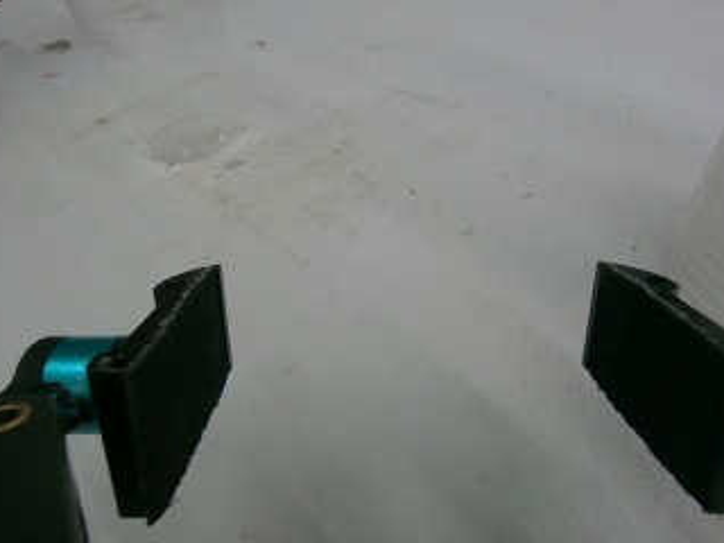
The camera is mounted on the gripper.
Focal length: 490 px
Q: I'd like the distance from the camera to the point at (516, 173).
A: about 7.9 in
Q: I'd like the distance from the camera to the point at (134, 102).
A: about 8.3 in
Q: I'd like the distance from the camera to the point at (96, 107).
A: about 10.8 in
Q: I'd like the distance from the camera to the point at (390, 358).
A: about 5.6 in
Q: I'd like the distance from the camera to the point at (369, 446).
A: about 4.9 in
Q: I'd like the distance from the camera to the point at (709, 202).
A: about 5.5 in
